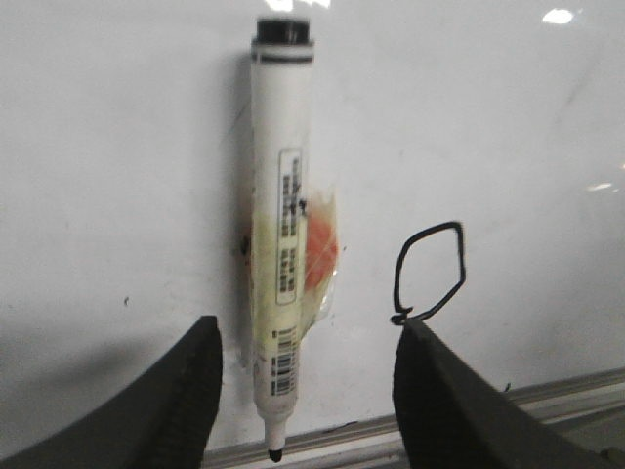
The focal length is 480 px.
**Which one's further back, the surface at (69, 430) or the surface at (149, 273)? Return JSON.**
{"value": "surface at (149, 273)"}

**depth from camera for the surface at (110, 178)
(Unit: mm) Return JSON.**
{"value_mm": 133}

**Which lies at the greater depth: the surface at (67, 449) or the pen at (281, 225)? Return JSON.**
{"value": "pen at (281, 225)"}

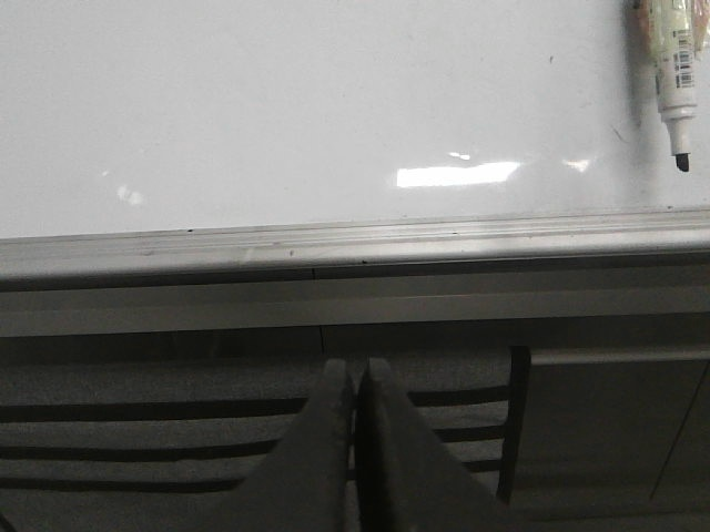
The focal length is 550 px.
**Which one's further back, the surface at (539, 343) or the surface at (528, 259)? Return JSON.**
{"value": "surface at (539, 343)"}

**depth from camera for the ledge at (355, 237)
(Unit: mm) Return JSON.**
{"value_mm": 252}

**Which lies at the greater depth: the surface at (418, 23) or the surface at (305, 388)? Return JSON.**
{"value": "surface at (305, 388)"}

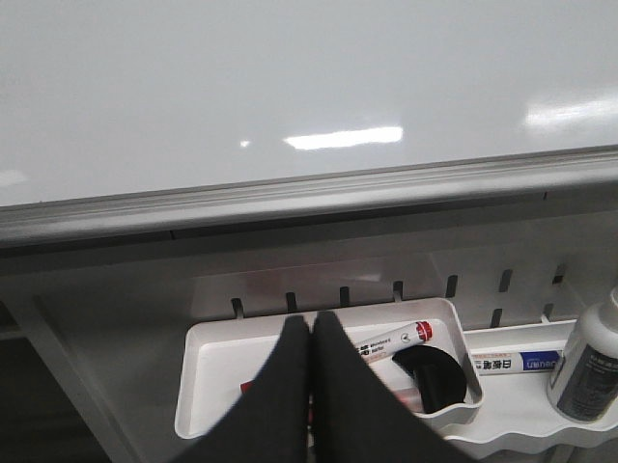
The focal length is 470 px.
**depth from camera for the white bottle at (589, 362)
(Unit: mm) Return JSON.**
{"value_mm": 310}

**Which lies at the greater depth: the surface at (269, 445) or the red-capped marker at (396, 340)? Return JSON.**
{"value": "red-capped marker at (396, 340)"}

